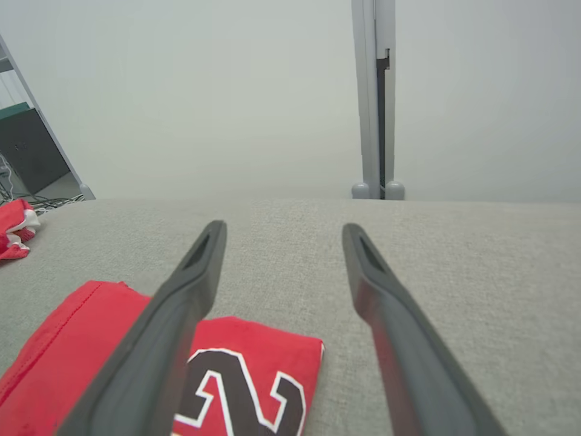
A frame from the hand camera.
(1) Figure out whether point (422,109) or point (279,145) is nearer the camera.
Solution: Point (422,109).
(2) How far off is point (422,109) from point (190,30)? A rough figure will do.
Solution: 490 mm.
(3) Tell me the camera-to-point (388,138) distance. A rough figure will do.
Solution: 592 mm.
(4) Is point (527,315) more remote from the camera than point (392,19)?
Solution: No.
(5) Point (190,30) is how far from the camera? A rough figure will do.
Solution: 596 mm.
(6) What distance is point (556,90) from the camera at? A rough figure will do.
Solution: 452 mm.
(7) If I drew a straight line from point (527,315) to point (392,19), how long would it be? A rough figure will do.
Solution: 481 mm.
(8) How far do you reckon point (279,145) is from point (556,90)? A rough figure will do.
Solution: 501 mm.
